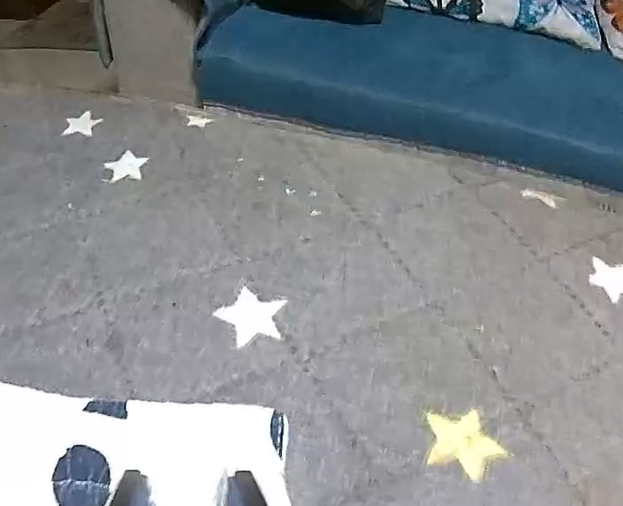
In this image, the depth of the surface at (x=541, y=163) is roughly 999 millimeters.
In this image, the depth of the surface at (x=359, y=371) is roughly 208 millimeters.
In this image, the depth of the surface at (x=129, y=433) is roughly 154 millimeters.
